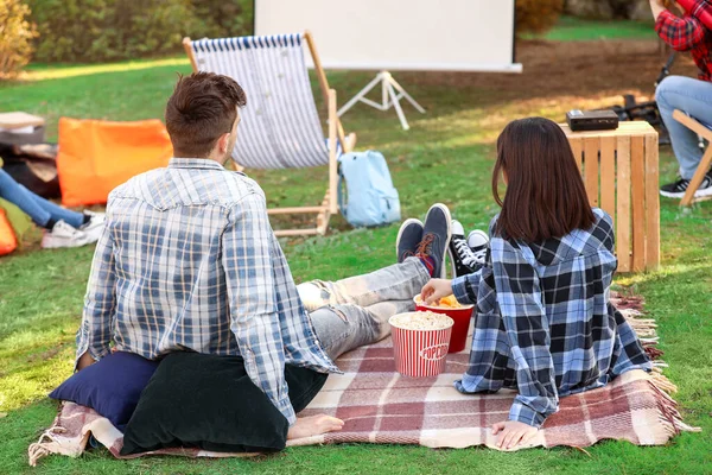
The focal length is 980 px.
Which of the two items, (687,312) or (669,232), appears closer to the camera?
(687,312)

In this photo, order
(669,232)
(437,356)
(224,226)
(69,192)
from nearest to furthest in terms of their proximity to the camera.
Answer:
(224,226)
(437,356)
(669,232)
(69,192)

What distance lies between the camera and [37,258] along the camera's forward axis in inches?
211

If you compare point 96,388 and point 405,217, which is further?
point 405,217

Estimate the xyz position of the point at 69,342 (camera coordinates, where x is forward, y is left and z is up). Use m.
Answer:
(3.98, 1.16, -0.43)

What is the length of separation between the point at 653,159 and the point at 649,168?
0.04 meters

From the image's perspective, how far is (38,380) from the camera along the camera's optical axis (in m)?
3.56

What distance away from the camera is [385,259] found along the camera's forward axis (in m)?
4.79

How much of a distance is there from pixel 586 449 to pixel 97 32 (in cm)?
1333

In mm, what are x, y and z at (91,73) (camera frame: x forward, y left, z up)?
(13047, 3509, 2185)

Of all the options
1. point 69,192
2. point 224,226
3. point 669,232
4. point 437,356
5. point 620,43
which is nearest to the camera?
point 224,226

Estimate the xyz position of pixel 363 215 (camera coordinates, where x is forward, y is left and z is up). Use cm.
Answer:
(543, -4, 12)

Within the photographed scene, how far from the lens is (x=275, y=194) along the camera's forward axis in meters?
6.61

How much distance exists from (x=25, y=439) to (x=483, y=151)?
16.4 feet

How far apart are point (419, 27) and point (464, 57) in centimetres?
51

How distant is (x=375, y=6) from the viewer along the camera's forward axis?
361 inches

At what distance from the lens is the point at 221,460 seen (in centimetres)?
282

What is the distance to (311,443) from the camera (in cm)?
287

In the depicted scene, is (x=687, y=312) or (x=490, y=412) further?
(x=687, y=312)

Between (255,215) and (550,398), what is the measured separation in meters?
1.02

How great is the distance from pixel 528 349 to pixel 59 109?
832 cm

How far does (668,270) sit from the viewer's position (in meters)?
4.34

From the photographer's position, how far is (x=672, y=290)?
13.4 feet
